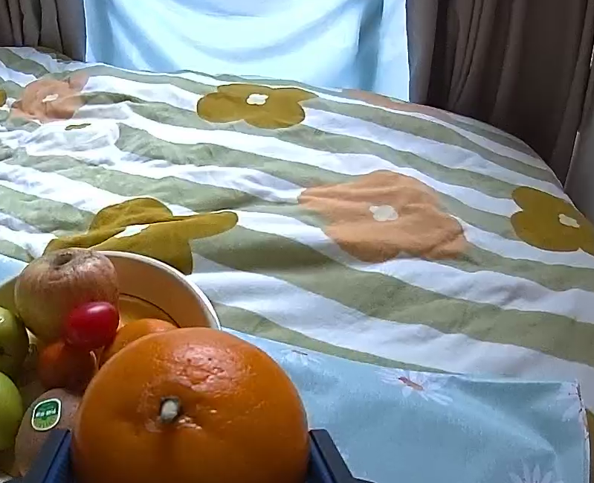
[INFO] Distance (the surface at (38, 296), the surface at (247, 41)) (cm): 137.4
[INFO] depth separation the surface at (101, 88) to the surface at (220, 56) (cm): 37.9
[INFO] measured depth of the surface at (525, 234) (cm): 78.1
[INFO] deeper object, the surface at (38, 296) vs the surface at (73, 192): surface at (73, 192)
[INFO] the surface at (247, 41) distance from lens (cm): 142.8
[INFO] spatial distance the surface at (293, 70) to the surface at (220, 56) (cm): 24.9
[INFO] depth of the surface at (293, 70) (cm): 146.1
